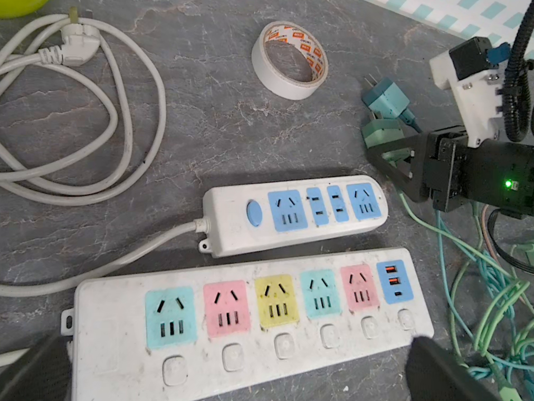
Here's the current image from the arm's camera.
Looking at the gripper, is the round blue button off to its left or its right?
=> right
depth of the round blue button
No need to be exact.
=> 12 in
